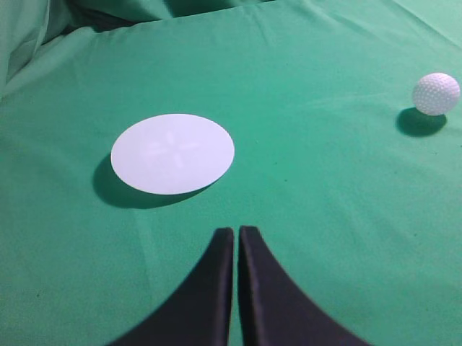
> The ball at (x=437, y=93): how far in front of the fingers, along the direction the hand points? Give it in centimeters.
around 22.9 cm
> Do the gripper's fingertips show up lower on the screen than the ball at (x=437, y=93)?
yes
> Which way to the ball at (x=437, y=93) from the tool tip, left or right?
right
